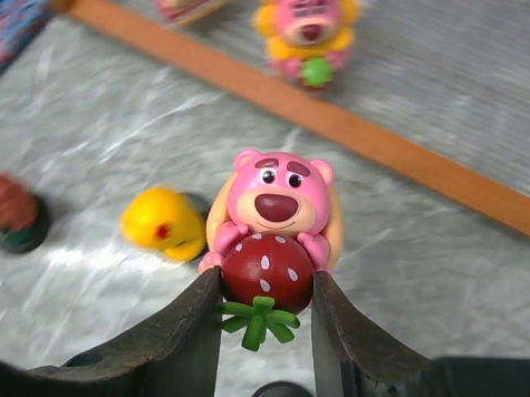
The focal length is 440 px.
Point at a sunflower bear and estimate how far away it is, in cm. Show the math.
Position in the image: (309, 12)
Endpoints: (253, 21), (355, 21)
Size in pixels = 355 - 253 = 102 px
Real size: about 5.8 cm
Depth = focal length * real size / size in pixels = 440 * 5.8 / 102 = 25.0 cm
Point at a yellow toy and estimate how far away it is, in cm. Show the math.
Position in the image: (160, 221)
Endpoints: (156, 249), (179, 193)
Size in pixels = sqrt((179 - 156)^2 + (249 - 193)^2) = 61 px
Real size: about 3.3 cm
Depth = focal length * real size / size in pixels = 440 * 3.3 / 61 = 23.8 cm
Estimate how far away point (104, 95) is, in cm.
31.3
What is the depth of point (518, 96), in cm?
28.8
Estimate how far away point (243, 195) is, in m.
0.148
